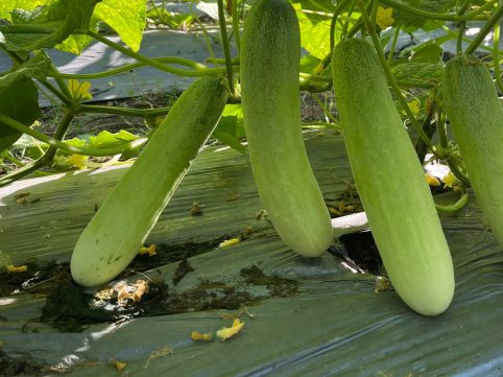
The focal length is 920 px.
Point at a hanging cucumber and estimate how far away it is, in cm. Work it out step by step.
Location: (391, 181)
Endpoints: (343, 41), (435, 314)
Apparent size = sqrt((435 - 343)^2 + (314 - 41)^2) = 288 px
Actual size: about 24.0 cm
Depth = focal length * actual size / apparent size = 920 * 24.0 / 288 = 76.7 cm
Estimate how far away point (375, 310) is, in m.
0.77
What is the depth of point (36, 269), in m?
0.89
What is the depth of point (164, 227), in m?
0.97
